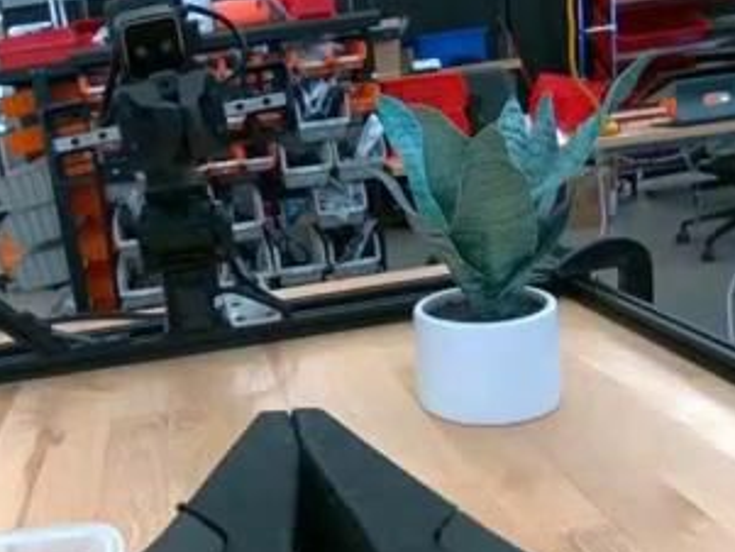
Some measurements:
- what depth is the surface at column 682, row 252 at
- 377.0 centimetres or so.
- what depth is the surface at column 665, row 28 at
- 392.3 centimetres or so.
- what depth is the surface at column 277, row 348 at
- 71.1 centimetres or so.
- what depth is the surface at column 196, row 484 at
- 48.3 centimetres or so.
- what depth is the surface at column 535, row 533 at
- 42.0 centimetres or so.
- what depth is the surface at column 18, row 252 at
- 276.8 centimetres or so.
